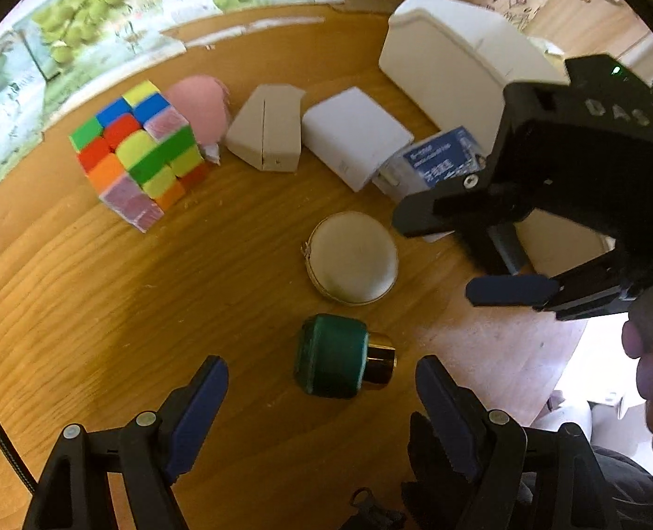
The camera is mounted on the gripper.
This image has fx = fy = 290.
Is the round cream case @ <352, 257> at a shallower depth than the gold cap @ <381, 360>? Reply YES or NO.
NO
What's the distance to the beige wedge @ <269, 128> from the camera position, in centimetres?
15.3 centimetres
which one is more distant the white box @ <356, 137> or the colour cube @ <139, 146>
the white box
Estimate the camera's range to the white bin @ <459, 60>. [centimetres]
15.1 centimetres
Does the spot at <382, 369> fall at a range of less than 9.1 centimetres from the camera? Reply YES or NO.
NO
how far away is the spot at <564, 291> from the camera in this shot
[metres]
0.117 metres
